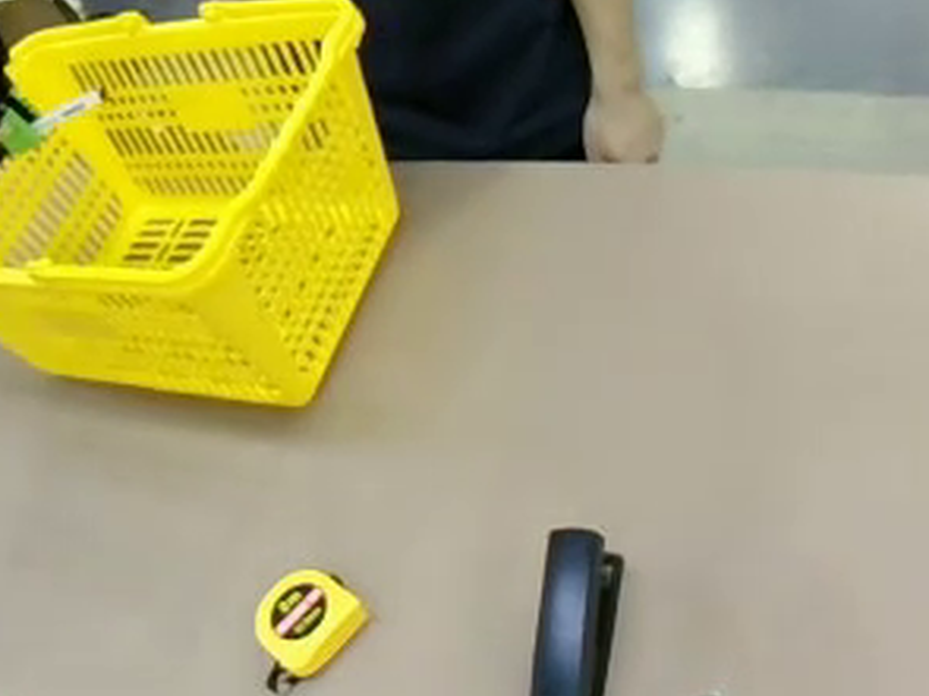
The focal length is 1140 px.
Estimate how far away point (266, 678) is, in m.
0.688
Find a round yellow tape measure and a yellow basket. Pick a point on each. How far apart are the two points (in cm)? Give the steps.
Round yellow tape measure: at (310, 615), depth ≈ 67.6 cm
Yellow basket: at (149, 294), depth ≈ 66.0 cm
Gap in the image plane ≈ 21.3 cm
Depth gap = 67.6 - 66.0 = 1.6 cm
Distance = √(gap in the image plane² + depth gap²) = √(21.3² + 1.6²) = 21.4 cm
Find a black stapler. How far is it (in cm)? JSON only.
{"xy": [584, 577], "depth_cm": 58.6}
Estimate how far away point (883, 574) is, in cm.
56.7
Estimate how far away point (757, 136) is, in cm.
200.5
